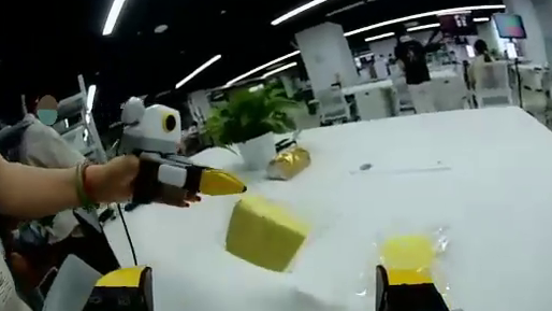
Input: the bigger yellow block seen at (x=265, y=231) how wide
Answer in millimeters.
Output: About 81mm.
Input: How much distance separates the camera from the white pot (millimeters)?
Output: About 879mm.
Input: Hey, which is nearer the camera, the gold packet or the small wrapped block seen at (x=407, y=250)?
Output: The small wrapped block.
Input: Along the viewing direction, how far away is the bigger yellow block seen at (x=265, y=231) (millimeters)?
Output: About 236mm.
